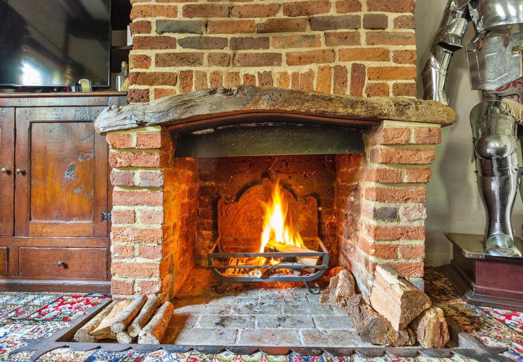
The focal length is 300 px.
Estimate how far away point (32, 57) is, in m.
1.58
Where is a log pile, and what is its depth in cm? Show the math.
Position in the image: (397, 313)
Edge pixels: (352, 295), (449, 334)
Span in pixels = √((449 - 352)² + (334 - 295)²) = 105 px
Physical span ≈ 36.7 cm
Depth = focal length × physical span / span in pixels = 300 × 36.7 / 105 = 104.9 cm
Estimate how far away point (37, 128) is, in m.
1.45
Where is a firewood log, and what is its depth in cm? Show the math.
Position in the image: (376, 325)
Edge pixels: (346, 306), (411, 345)
Span in pixels = √((411 - 346)² + (345 - 306)²) = 76 px
Physical span ≈ 26.9 cm
Depth = focal length × physical span / span in pixels = 300 × 26.9 / 76 = 106.2 cm
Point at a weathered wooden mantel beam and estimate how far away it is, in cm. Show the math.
Position in the image: (267, 103)
Edge pixels: (99, 114), (450, 109)
Span in pixels = √((450 - 99)² + (114 - 109)²) = 351 px
Physical span ≈ 136.1 cm
Depth = focal length × physical span / span in pixels = 300 × 136.1 / 351 = 116.3 cm
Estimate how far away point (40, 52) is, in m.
1.58
